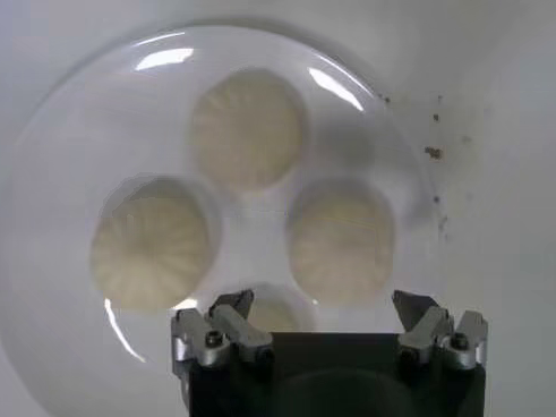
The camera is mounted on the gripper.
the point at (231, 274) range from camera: 11 inches
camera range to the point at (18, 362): 11 inches
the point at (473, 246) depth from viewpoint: 12 inches
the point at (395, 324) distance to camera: 11 inches
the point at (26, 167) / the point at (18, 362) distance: 5 inches
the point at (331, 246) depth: 11 inches
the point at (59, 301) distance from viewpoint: 11 inches
